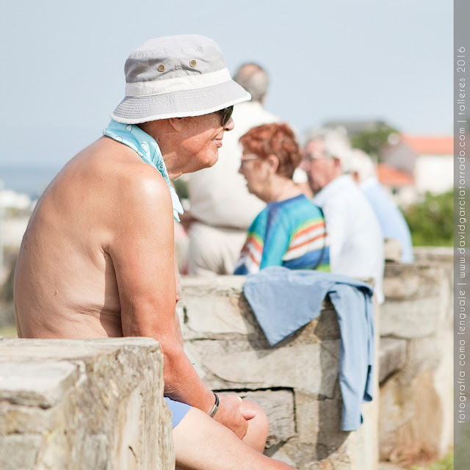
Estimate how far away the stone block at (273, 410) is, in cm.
682.4
